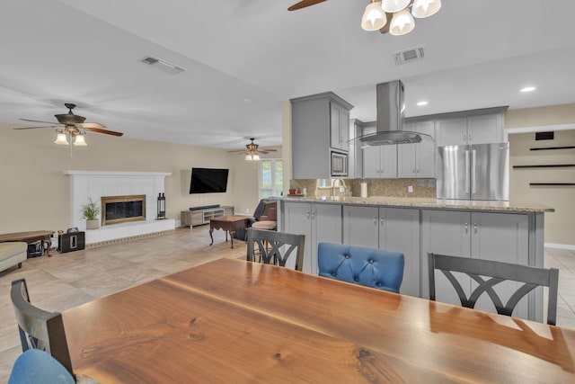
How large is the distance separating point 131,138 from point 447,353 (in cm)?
786

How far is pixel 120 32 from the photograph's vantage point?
2.18 meters

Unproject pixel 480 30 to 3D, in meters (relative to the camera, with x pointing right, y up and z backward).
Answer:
(1.44, 1.21, -2.04)

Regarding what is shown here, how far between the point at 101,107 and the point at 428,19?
14.7ft

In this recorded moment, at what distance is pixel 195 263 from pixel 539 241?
14.2ft

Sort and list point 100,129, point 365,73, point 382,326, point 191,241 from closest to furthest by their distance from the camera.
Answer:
point 382,326
point 365,73
point 100,129
point 191,241

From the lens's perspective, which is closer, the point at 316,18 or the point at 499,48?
the point at 316,18

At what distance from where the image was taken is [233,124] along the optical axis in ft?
18.4

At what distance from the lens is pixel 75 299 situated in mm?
3234

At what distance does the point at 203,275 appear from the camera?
151 centimetres

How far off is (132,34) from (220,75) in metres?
1.01

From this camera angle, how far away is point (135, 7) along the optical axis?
1746 millimetres

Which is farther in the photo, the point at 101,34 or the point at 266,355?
the point at 101,34

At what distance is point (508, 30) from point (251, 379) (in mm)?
2770

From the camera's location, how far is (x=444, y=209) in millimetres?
2607

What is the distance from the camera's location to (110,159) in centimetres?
661

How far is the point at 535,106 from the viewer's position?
4289 millimetres

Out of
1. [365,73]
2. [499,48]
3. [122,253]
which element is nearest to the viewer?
[499,48]

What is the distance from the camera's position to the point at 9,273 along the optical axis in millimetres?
4180

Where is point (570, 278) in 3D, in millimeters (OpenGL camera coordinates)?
(3782, -1151, -3641)

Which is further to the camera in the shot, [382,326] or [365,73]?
[365,73]

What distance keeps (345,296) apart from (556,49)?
3041 mm

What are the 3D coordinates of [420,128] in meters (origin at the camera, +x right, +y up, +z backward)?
(2.44, 1.17, -4.99)
